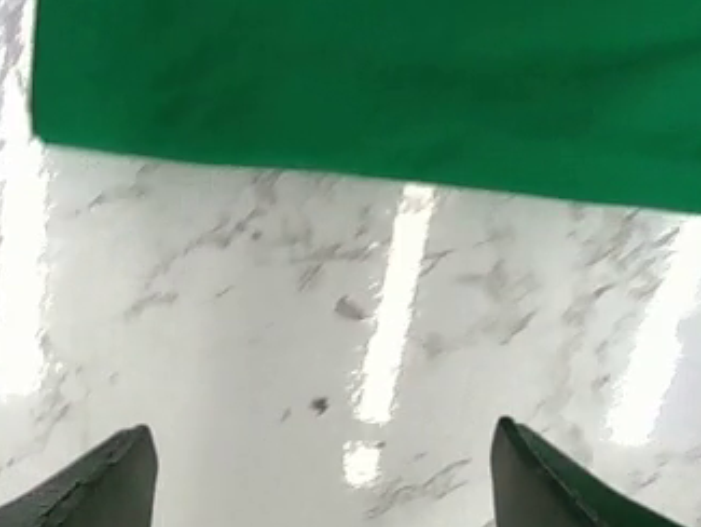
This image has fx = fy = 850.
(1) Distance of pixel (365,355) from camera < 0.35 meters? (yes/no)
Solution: yes
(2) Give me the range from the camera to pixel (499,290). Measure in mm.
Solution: 274 millimeters
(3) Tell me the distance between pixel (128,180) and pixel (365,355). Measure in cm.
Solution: 9.1 centimeters
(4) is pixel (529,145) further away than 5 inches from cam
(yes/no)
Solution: yes
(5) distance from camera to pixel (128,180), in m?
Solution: 0.240 meters
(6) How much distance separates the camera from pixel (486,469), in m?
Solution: 0.295 meters
